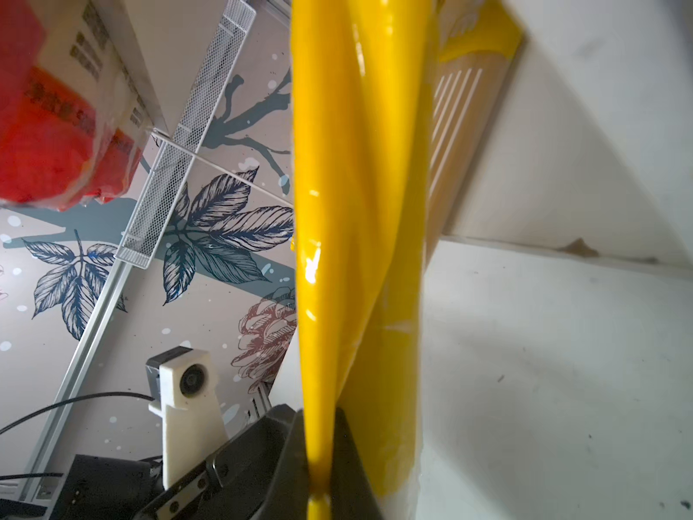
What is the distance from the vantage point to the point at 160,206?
50.7 centimetres

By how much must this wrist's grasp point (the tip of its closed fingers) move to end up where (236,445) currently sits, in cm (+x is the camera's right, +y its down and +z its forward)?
(-7.5, 8.4, 12.4)

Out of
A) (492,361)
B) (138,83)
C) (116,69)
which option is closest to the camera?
(116,69)

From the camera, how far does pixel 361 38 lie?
0.203 feet

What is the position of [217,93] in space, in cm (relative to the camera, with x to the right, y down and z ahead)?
(-24.0, -29.0, 51.6)

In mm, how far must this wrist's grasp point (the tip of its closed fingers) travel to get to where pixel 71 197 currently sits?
128

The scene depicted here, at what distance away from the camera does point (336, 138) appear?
66mm

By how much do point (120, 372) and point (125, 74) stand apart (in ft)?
2.096

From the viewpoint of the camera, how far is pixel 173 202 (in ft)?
1.693

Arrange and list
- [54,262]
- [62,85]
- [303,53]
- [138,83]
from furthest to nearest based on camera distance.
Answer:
1. [54,262]
2. [138,83]
3. [62,85]
4. [303,53]

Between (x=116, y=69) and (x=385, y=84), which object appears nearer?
(x=385, y=84)

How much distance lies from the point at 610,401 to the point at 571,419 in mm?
28

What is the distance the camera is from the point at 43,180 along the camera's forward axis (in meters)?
0.092

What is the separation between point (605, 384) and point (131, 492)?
36.4cm

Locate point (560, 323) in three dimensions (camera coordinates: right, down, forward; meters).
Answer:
(0.176, 0.049, 0.261)

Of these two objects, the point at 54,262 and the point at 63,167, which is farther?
the point at 54,262

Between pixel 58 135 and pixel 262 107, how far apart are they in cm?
58.4

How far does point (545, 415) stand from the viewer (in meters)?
0.247

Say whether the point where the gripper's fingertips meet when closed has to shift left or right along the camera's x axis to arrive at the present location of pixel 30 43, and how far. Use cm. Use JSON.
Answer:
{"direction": "left", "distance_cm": 6.9}

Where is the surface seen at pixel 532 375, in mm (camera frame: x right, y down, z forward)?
(155, 91, 264)

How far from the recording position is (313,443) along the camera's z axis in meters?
0.075

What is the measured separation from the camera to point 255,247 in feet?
2.120

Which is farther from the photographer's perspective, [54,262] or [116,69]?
[54,262]

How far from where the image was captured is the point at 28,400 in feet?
1.618

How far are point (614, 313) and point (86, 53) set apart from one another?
33.5 cm

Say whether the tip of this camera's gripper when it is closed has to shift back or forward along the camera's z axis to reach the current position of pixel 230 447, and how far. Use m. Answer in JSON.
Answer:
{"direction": "forward", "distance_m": 0.120}

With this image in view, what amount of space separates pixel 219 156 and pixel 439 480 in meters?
0.607
